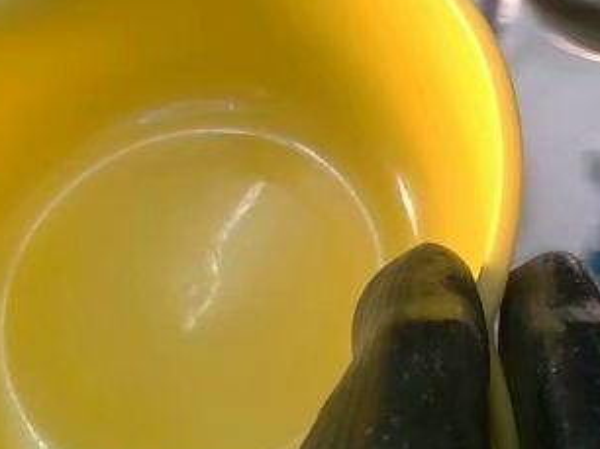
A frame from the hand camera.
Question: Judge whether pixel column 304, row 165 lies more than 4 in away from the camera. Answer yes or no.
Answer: yes

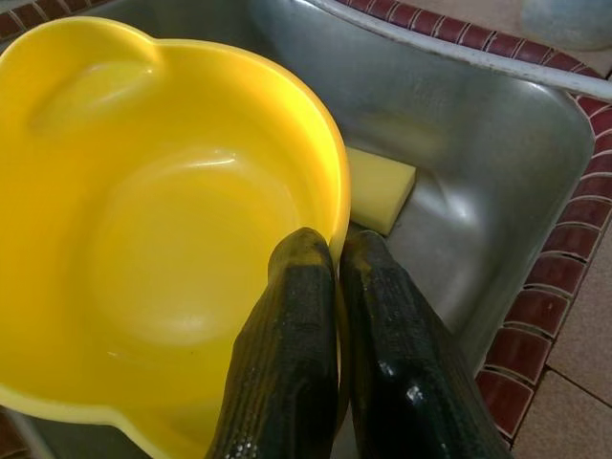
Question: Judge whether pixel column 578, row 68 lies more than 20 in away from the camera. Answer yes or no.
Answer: no

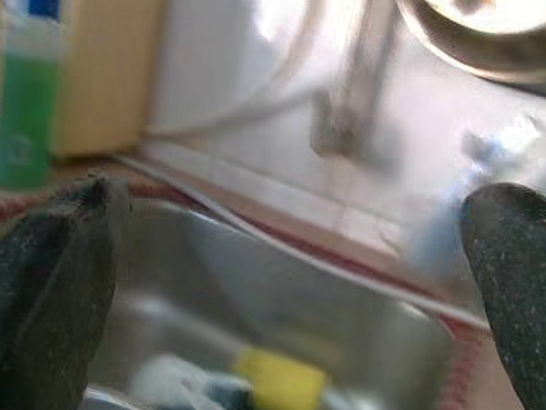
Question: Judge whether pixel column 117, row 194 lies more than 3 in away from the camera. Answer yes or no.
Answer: yes

